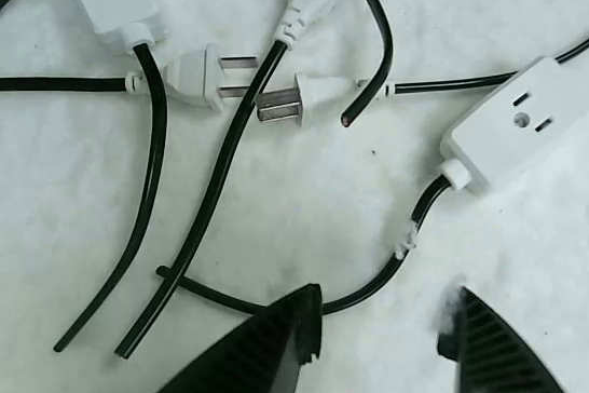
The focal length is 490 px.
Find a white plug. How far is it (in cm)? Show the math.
Location: (123, 10)
Edge pixels: (89, 19), (160, 3)
Size in pixels = sqrt((160 - 89)^2 + (19 - 3)^2) = 73 px
True size: about 2.7 cm
Depth = focal length * true size / size in pixels = 490 * 2.7 / 73 = 18.1 cm
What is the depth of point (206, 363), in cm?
10.3
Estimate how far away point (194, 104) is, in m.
0.192
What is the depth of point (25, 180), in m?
0.191
